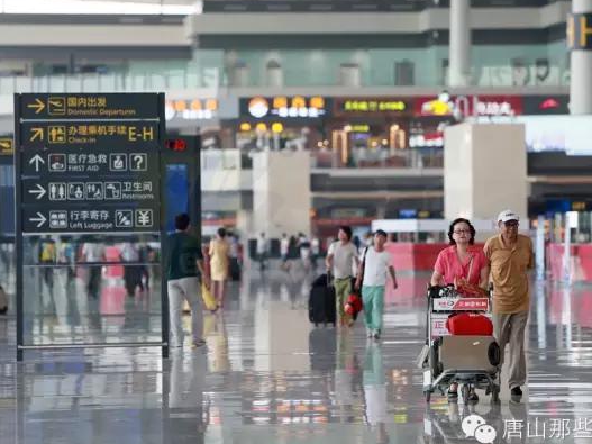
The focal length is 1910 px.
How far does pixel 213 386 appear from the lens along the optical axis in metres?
18.0

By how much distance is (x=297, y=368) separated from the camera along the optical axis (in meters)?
20.3

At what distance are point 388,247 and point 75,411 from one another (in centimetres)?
4932

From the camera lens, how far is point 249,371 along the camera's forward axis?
65.3 feet

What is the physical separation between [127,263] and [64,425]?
7566mm

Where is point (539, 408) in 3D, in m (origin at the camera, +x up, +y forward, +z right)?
(-1.49, 15.25, 1.95)

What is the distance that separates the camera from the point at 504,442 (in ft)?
42.4

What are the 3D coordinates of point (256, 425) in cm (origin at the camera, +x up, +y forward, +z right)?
(-153, 1431, -29)

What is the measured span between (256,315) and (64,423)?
65.4 feet

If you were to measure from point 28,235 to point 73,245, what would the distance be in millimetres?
5756

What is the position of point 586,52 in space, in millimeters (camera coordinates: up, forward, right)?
(6950, 78150, 11921)

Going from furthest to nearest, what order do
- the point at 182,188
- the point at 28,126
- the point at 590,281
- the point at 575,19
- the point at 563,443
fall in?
the point at 575,19 → the point at 590,281 → the point at 182,188 → the point at 28,126 → the point at 563,443

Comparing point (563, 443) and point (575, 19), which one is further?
point (575, 19)

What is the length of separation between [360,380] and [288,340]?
743 centimetres

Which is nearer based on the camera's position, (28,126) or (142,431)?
(142,431)

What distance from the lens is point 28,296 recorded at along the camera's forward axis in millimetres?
32549

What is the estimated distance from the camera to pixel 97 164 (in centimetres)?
2151

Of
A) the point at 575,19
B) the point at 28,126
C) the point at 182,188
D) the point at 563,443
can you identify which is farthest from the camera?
the point at 575,19

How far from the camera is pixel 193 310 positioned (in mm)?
24129

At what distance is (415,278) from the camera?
58200 mm

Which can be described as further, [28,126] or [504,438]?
[28,126]

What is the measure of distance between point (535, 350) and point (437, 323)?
7.49 meters

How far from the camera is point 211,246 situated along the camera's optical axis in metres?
38.2
